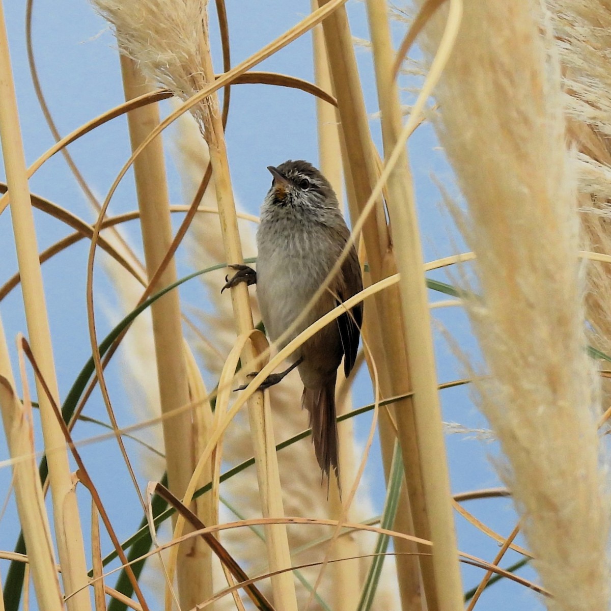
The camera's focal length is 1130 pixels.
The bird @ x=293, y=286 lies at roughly 458mm from the camera.
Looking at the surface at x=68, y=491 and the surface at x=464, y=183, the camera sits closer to the surface at x=464, y=183.
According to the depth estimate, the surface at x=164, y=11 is 302mm from the camera.
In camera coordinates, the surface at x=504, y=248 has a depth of 235mm.
